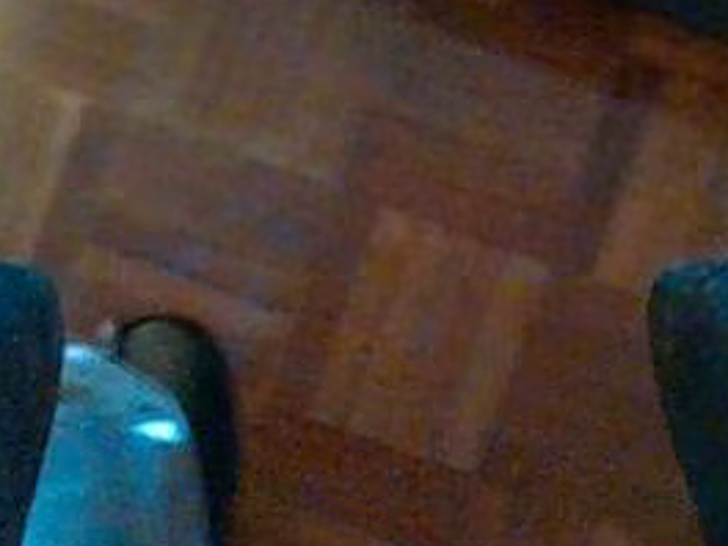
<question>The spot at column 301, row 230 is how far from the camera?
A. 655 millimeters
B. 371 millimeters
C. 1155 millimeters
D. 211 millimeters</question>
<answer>A.</answer>
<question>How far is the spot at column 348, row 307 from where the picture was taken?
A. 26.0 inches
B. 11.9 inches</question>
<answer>A.</answer>
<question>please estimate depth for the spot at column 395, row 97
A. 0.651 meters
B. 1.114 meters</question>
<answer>A.</answer>
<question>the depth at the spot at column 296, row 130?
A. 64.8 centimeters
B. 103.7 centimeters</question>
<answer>A.</answer>
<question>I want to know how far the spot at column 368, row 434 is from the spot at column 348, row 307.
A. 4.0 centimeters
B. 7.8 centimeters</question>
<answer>B.</answer>
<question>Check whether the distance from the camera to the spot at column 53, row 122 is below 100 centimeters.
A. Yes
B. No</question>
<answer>A.</answer>
